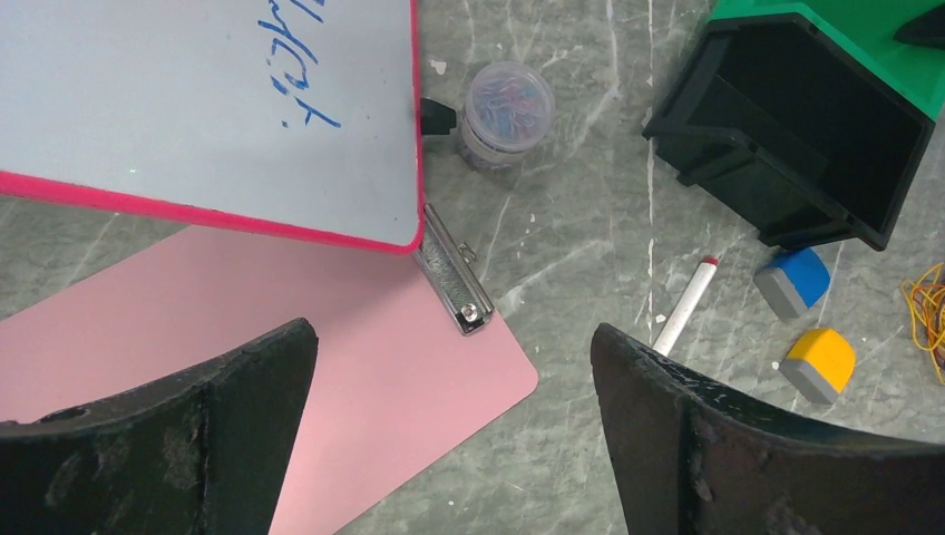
(1) The white marker near (707, 268) should sit in the middle of the final image. Trimming is not allowed, only adding canvas: which side, right or left?
Solution: Right.
(2) Which side of the photo is the whiteboard near (214, 112) not on, right or left?
Solution: Right.
(3) Which way should the wrist camera pan, right or left, to push the white marker near (707, 268) out of the image soonest?
Solution: Left.
(4) Which side of the image centre is crowded by the whiteboard near (214, 112), right or left?
Solution: Left.
